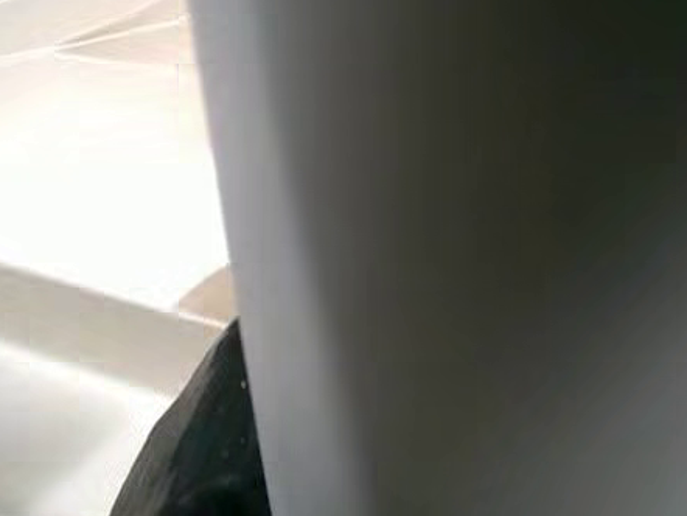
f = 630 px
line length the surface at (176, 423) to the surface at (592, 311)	4.8 cm
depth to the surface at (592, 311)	4.2 cm
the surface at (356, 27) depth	3.8 cm
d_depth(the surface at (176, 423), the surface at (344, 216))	2.6 cm
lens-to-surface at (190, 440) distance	6.6 cm
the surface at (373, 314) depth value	4.7 cm
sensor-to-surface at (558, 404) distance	4.6 cm
